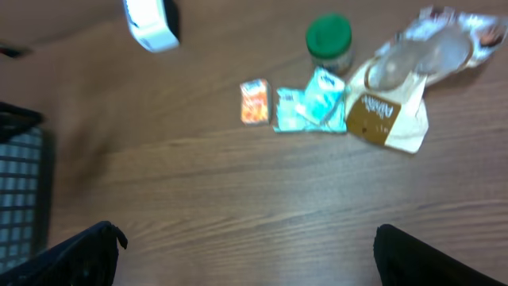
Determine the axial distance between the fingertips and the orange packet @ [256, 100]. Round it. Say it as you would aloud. Thirty-eight centimetres
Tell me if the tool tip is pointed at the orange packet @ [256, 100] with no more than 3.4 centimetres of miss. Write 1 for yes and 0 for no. 0
